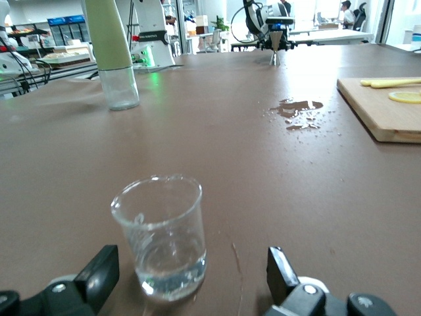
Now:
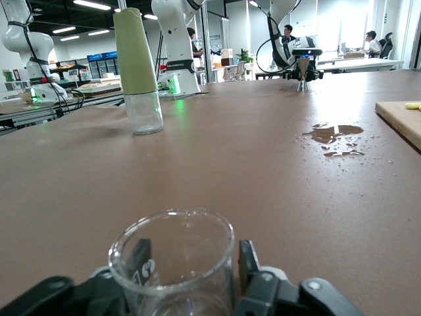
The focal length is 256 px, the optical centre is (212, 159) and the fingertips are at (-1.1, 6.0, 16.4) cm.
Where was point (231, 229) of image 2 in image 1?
[200, 188]
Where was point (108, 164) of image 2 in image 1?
[89, 140]
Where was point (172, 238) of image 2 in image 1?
[156, 198]
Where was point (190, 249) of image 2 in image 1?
[170, 206]
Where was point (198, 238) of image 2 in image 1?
[176, 198]
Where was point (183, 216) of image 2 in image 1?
[164, 181]
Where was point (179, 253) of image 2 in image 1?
[162, 210]
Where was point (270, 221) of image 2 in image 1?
[235, 186]
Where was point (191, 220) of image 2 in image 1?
[170, 184]
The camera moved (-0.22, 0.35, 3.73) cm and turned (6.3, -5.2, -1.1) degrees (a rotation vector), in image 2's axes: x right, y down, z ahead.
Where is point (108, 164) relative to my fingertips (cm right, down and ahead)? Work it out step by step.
In image 1: (89, 140)
Lens distortion: small
With the camera's turn undone = (89, 140) rotated by (-6.3, 5.2, 1.1) degrees = (117, 166)
Parallax in x = 117 - 108 = 9 px, too small to triangulate
Depth by eye ~ 37.3 cm
Right of the camera ~ -15.3 cm
Down from the camera ~ 0.8 cm
Offset = (right, down, depth) - fingertips = (-15.3, 0.8, 37.3) - (-1.1, 6.0, 16.4) = (-14.2, -5.2, 20.9) cm
If I closed now, would that point be between the fingertips? no
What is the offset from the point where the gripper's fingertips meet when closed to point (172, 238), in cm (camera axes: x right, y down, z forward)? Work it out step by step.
In image 1: (156, 198)
Lens distortion: small, but the point shifts too little to triangulate reliably
Depth by eye ~ 14.6 cm
Right of the camera = (x - centre x) * depth / focal length = (172 - 212) * 14.6 / 256 = -2.3 cm
Down from the camera = (y - centre y) * depth / focal length = (238 - 159) * 14.6 / 256 = 4.5 cm
Offset = (right, down, depth) - fingertips = (-2.3, 4.5, 14.6) - (-1.1, 6.0, 16.4) = (-1.2, -1.5, -1.8) cm
If I closed now, would that point be between the fingertips? maybe
